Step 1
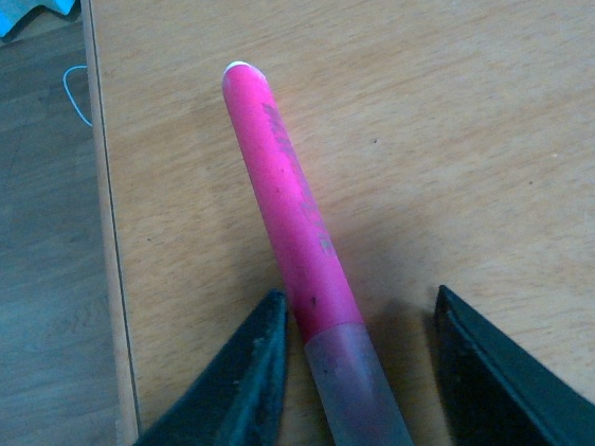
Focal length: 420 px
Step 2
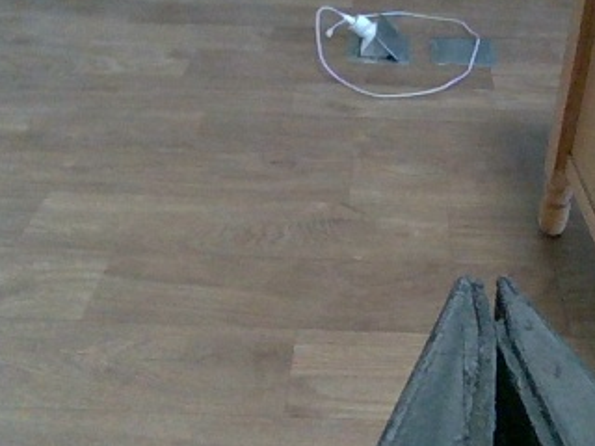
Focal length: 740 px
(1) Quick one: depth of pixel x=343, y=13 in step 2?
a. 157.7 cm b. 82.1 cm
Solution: a
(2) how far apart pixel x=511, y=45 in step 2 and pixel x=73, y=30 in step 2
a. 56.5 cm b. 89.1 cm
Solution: b
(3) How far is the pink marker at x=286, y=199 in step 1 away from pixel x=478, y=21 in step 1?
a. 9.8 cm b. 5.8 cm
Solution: a
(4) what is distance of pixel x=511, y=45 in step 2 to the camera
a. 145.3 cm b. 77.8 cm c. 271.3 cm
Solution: a
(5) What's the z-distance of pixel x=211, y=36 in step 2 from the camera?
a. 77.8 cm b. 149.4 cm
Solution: b
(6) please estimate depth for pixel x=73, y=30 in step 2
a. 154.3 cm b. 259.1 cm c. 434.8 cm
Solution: a
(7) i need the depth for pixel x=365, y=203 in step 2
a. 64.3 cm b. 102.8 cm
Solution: b
